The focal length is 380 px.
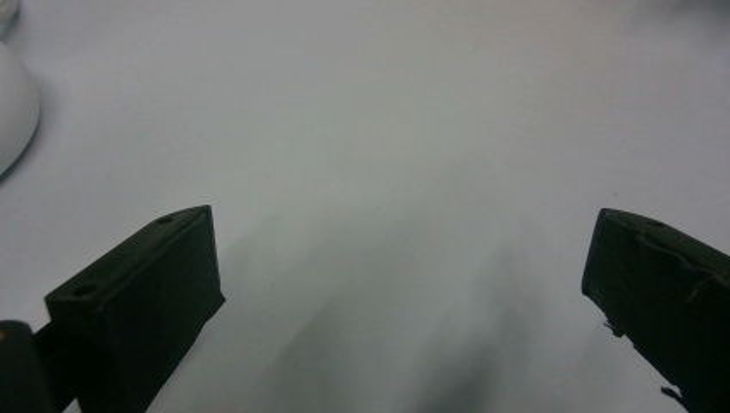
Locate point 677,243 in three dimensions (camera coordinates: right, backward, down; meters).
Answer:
(0.058, -0.069, 0.007)

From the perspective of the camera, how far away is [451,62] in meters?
0.211

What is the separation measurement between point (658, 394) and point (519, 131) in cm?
11.7

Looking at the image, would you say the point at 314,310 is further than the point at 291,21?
No

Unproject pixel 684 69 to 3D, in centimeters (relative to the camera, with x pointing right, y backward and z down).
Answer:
(18.4, -21.4, -7.9)

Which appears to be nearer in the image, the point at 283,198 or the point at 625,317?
the point at 625,317

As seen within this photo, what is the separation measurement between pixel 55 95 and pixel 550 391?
250 mm

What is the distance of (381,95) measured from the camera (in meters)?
0.193

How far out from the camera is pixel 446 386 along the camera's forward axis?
0.115m

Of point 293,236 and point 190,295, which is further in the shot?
point 293,236

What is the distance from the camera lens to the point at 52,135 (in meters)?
0.170

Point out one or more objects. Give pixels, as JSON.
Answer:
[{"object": "lamp", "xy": [16, 110]}]

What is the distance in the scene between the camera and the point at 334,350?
12.0 centimetres

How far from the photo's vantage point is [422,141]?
0.175 metres

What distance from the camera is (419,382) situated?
0.115m

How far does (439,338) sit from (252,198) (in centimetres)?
9.0

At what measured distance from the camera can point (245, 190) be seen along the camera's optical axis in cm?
15.5
